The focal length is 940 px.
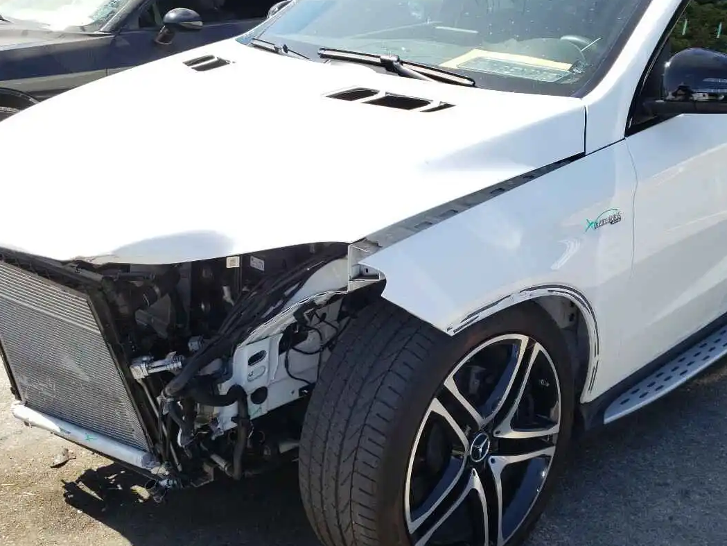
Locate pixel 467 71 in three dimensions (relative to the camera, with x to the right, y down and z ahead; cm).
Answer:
(35, -68, 314)

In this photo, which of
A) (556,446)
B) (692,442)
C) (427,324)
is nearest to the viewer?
(427,324)

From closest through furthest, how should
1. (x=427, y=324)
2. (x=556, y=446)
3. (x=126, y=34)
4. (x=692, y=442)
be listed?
(x=427, y=324) → (x=556, y=446) → (x=692, y=442) → (x=126, y=34)

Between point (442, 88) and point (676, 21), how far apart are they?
2.73ft

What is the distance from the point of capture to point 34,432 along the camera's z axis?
3.76 meters

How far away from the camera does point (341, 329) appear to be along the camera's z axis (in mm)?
2763

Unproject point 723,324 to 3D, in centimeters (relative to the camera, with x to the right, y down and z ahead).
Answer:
(145, 21, 370)

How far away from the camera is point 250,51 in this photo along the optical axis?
3.71 m

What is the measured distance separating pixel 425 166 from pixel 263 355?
0.68 meters

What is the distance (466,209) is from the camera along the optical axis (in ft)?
8.29

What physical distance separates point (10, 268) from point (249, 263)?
0.66 metres

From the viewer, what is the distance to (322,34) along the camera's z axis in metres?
3.69

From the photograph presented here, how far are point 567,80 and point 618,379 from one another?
1023 mm

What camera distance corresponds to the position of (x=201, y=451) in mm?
2651

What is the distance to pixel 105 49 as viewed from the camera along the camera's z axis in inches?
238

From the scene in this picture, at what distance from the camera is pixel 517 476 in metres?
2.94

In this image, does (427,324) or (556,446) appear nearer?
(427,324)

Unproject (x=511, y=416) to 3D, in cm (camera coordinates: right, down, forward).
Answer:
(44, 43, 278)

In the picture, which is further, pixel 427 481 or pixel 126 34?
pixel 126 34

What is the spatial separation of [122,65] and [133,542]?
3762 millimetres

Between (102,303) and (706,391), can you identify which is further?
(706,391)

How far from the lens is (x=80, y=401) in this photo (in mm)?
2785

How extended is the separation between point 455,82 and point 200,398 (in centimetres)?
132
